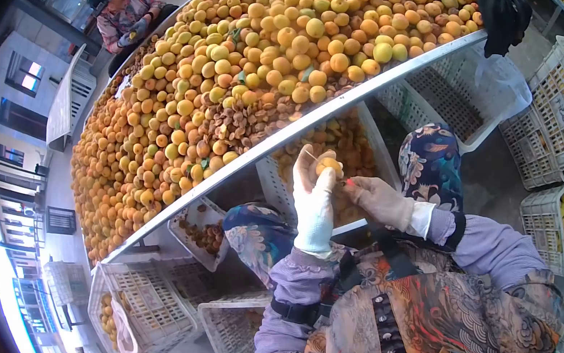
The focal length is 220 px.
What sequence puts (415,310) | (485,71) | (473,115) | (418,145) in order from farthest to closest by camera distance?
(473,115), (485,71), (418,145), (415,310)

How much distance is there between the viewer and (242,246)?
1.403 feet

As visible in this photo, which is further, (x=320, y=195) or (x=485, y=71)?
(x=485, y=71)

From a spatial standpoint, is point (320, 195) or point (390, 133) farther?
point (390, 133)

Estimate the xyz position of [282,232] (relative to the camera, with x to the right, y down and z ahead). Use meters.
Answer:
(0.001, 0.115, 0.444)

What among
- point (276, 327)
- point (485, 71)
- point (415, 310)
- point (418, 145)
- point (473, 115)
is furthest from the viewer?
point (473, 115)

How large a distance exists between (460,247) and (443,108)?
0.735 metres

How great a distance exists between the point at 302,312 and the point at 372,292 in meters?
0.115

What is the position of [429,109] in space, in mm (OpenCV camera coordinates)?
(425, -195, 521)

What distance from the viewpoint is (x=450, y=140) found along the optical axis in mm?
311

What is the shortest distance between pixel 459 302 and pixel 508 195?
863 millimetres

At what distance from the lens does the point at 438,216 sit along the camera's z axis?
263 millimetres

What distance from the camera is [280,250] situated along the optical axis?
0.429 m

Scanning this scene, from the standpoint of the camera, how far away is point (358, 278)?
0.321m

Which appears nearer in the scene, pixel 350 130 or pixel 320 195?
pixel 320 195

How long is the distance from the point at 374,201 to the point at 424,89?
0.783m

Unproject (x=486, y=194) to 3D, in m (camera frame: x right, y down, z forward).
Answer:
(0.878, 0.087, 0.648)

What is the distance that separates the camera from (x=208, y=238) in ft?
3.128

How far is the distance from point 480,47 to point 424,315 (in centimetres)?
83.0

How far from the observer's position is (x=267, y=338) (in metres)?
0.279

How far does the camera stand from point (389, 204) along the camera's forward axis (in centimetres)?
28.9

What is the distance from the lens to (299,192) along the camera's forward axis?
0.338 metres

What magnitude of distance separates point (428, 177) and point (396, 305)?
0.229 metres
